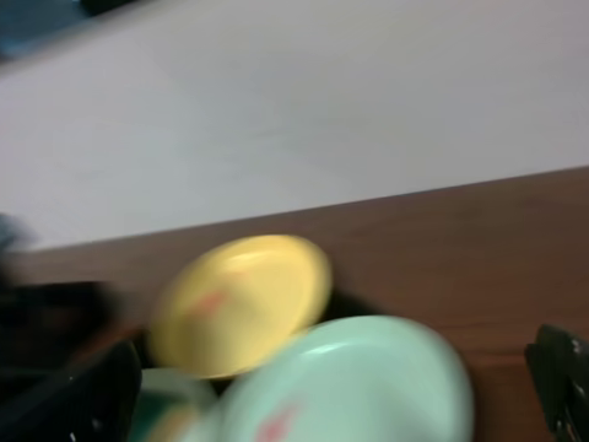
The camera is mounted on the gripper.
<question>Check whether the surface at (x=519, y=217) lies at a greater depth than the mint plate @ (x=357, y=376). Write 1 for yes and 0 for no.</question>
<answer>1</answer>
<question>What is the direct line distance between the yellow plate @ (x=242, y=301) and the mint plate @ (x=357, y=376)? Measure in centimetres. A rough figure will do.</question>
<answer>approx 17 cm</answer>
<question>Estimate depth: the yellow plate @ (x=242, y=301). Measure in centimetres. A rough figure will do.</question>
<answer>Its depth is about 44 cm.</answer>
